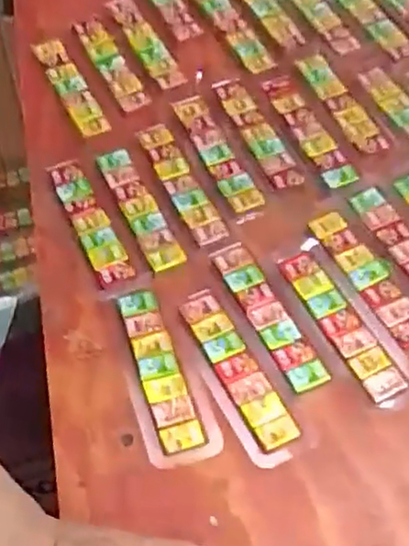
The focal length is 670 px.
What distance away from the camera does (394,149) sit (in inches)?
21.50

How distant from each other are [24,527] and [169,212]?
25.4 cm

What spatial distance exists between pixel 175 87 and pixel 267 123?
0.284 feet

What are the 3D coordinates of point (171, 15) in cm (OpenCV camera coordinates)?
(-3.2, -22.7, 65.1)

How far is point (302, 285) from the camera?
0.47m

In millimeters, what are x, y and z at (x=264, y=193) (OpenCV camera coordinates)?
(44, -57, 524)

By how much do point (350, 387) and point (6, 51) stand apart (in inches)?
22.07

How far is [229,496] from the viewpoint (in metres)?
0.39

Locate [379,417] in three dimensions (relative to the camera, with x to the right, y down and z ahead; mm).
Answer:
(110, 92, 419)

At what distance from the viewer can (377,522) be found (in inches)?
14.97

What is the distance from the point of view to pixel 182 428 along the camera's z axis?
1.337 ft

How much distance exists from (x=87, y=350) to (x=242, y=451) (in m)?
0.13

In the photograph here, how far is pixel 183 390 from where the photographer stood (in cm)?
42.6

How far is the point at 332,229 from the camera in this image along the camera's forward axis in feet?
1.64

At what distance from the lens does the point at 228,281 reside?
1.556 feet

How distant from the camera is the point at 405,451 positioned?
408 mm

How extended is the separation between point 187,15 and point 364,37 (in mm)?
155

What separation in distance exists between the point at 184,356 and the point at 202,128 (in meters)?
0.20
